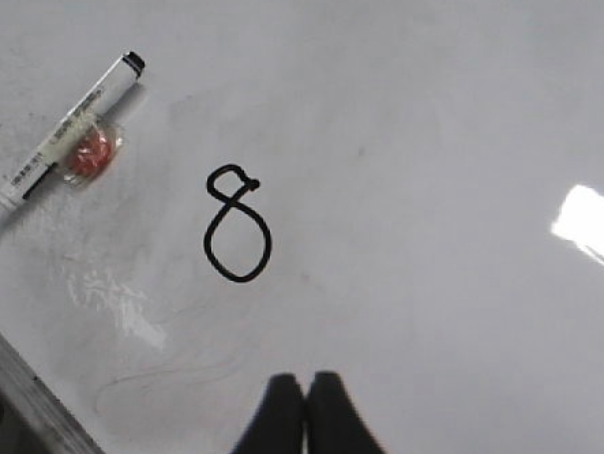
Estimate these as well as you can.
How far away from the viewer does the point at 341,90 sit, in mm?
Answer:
About 389 mm.
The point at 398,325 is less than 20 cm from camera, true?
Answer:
No.
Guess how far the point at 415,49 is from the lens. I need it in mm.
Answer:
387 mm or so.
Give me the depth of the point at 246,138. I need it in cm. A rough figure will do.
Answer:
Looks like 39 cm.
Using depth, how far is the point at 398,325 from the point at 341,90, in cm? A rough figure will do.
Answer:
About 14 cm.
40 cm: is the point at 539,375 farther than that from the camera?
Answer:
No.
